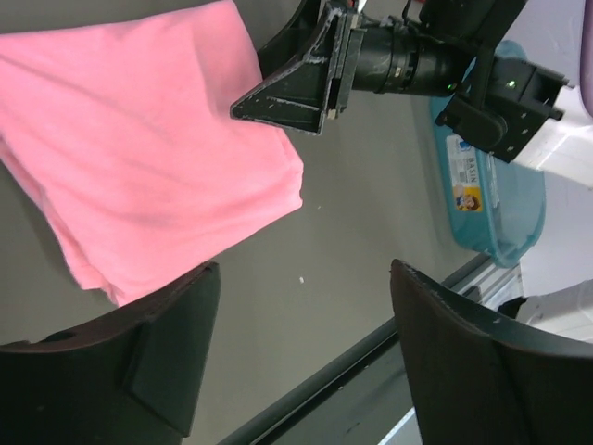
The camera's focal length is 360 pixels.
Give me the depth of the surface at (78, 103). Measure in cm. Looks like 25.7 centimeters.
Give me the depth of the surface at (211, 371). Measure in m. It's about 0.356 meters away.
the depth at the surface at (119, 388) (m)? The surface at (119, 388) sits about 0.072 meters away.
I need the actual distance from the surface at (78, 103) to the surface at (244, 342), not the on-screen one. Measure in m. roughly 0.263 meters
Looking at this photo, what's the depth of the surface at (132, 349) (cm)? Looks like 7.7 centimeters.
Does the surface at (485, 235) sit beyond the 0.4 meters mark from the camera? yes
